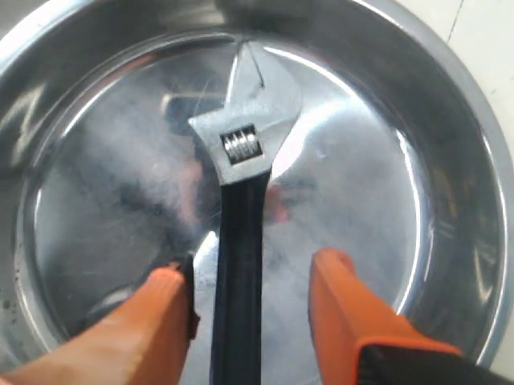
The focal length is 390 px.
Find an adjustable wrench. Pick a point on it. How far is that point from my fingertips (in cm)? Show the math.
Where the fingertips would meet: pixel (254, 280), depth ≈ 12.0 cm
Adjustable wrench: pixel (240, 153), depth ≈ 17.6 cm
Ahead = object depth - fingertip depth = 17.6 - 12.0 = 5.6 cm
Right of the fingertips ≈ -0.6 cm
Down from the fingertips ≈ -4.2 cm
Straight-line distance = √(ahead² + right² + down²) = √(5.6² + (-0.6)² + (-4.2)²) = 7.0 cm
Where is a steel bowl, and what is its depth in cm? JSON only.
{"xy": [474, 160], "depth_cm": 16.0}
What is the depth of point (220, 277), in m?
0.19
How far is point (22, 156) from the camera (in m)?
0.17
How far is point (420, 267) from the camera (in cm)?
19.4
